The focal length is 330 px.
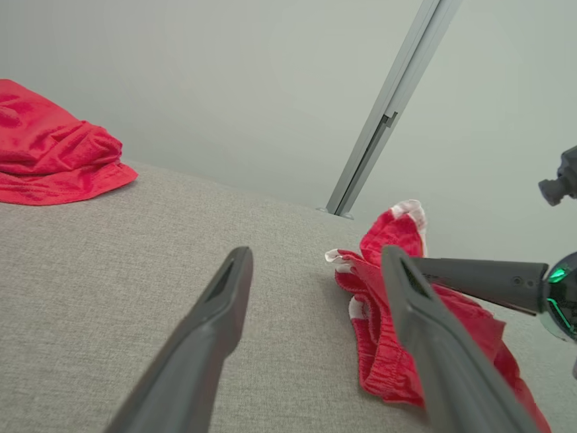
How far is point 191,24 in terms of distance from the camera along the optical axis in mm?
562

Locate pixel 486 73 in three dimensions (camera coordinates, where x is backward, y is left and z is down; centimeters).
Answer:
(-63.8, -40.9, -29.7)

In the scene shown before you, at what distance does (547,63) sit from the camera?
0.626m

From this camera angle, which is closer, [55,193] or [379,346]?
[379,346]

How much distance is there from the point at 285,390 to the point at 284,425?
20 millimetres

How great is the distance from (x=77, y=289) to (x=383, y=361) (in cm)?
19.9

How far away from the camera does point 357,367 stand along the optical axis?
23.5 centimetres

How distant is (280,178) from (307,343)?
52.0cm

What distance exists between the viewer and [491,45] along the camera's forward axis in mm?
609

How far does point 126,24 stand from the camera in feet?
1.824

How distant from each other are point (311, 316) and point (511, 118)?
2.335 feet

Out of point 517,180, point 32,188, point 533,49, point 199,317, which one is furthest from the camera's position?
point 517,180

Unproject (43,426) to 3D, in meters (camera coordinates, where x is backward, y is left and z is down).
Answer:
(-0.155, 0.110, 0.095)

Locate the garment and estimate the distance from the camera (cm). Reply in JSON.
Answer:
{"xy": [380, 350], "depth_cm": 21.0}

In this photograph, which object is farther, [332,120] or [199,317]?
[332,120]

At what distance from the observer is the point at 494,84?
0.650m

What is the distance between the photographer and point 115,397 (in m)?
0.174

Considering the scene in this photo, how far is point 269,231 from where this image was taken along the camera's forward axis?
0.355 metres
